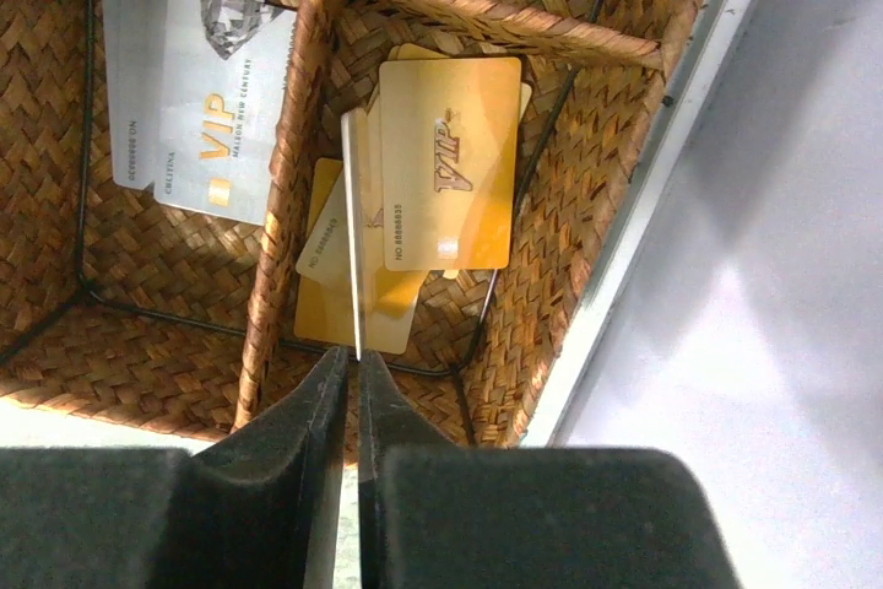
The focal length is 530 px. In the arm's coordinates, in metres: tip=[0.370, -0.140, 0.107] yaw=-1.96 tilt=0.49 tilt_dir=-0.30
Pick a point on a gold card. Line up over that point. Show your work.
Gold card: pixel (448, 103)
Spot straight below the gripper: (370, 255)
Error right in the picture ~ 0.030 m
Error up in the picture ~ 0.063 m
Picture right, in the arm's axes = (cos(yaw), sin(yaw)) = (cos(-1.96), sin(-1.96)) = (-0.379, -0.925)
Picture up, in the arm's axes = (-sin(yaw), cos(yaw)) = (0.925, -0.379)
Move = error right * picture right + error up * picture up = 0.030 * (-0.379, -0.925) + 0.063 * (0.925, -0.379) = (0.047, -0.052) m
Goal = tip + move = (0.370, -0.140) + (0.047, -0.052) = (0.417, -0.192) m
Distance to move = sqrt(0.047**2 + (-0.052)**2) = 0.070 m
Already lined up (within 0.02 m)? 0.070 >= 0.02, so no
